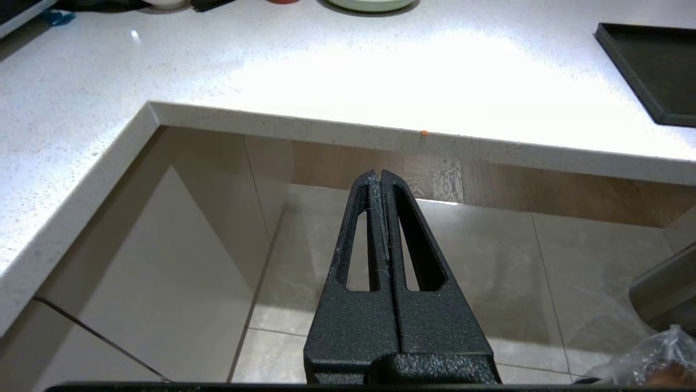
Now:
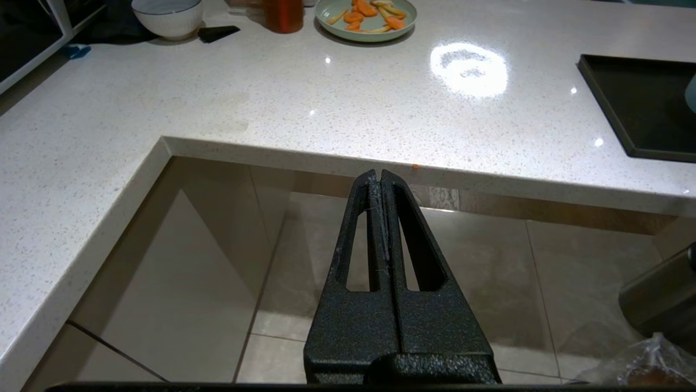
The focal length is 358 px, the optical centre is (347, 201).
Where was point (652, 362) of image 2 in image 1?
[670, 356]
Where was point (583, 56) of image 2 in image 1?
[601, 25]
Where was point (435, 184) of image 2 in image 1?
[444, 156]
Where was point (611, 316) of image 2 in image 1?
[621, 310]
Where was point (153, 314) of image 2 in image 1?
[140, 298]
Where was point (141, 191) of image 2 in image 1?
[124, 159]
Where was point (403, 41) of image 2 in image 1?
[408, 11]
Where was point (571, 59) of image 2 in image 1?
[587, 29]
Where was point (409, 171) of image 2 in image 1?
[417, 138]
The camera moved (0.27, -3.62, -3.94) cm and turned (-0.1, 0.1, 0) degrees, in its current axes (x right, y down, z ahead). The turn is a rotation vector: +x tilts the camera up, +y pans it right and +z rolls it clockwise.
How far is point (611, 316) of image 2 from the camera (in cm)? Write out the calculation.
In image 1: (621, 310)
Lens distortion: small
Without the rotation = (621, 310) rotated by (0.1, -0.1, 0) degrees = (620, 309)
Parallax in x = 620 - 611 = 9 px, too small to triangulate
Depth by eye: about 122.9 cm
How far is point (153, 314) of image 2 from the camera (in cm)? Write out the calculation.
In image 1: (140, 298)
Lens distortion: small
Without the rotation = (140, 298) rotated by (0.1, -0.1, 0) degrees = (139, 297)
Parallax in y = 297 - 314 = -17 px
Pixels from centre = 297 - 201 = 96 px
Depth = (focal length * move down - pixels from centre * move ahead) / parallax = (358 * (-3.62) - 96 * (-3.94)) / (-17) = (-1295.96 - (-378.24)) / (-17) = -917.72 / (-17) = 54.0 cm
